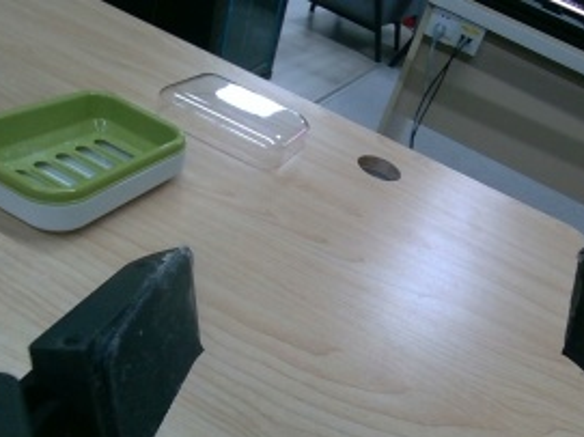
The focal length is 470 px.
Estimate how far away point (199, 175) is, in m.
0.387
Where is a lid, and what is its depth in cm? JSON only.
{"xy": [233, 115], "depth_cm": 44.7}
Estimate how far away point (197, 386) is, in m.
0.240
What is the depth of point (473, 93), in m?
1.384
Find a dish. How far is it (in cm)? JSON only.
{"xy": [63, 151], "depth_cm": 33.9}
